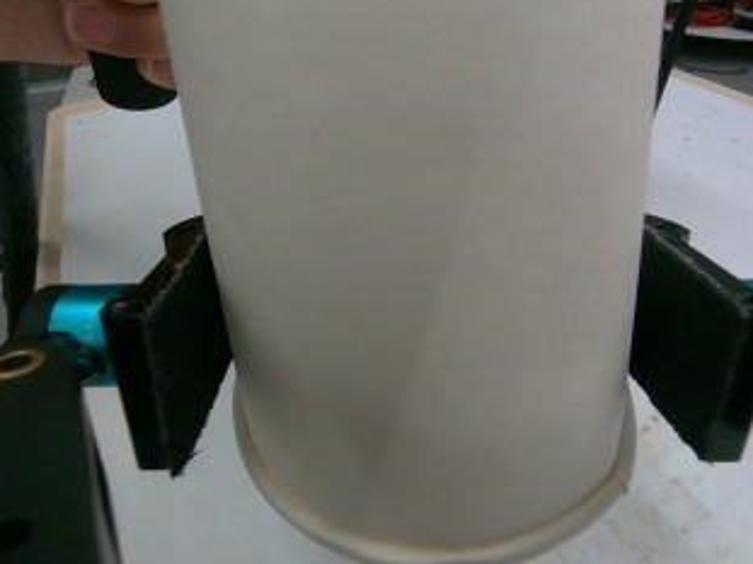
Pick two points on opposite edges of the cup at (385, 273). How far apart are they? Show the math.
Real span ≈ 6.6 cm
Edge pixels: (216, 273), (637, 273)
Apparent span = 637 - 216 = 421 px
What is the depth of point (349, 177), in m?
0.063
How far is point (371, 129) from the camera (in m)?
0.060
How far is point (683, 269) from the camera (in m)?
0.087
